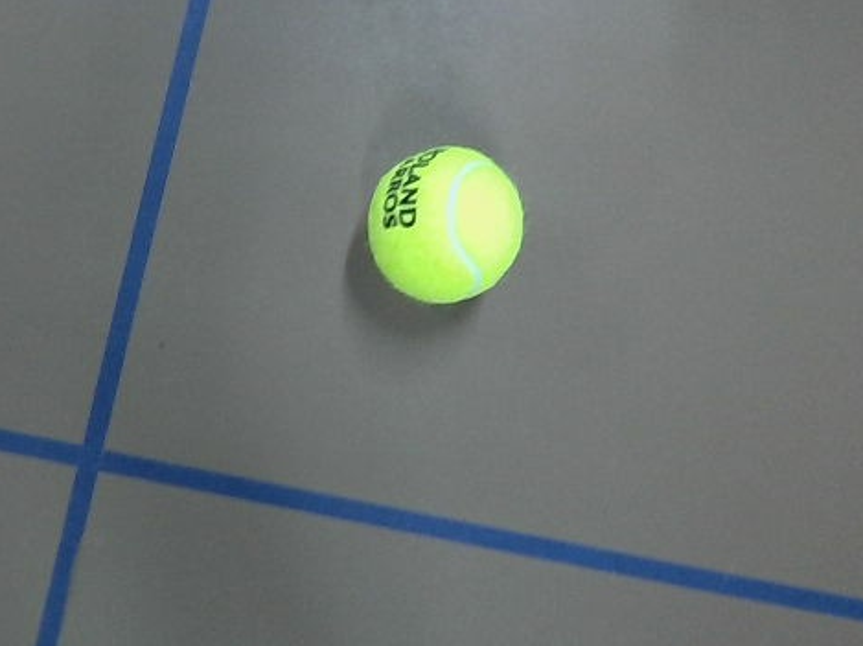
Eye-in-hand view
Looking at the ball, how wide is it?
65 millimetres.

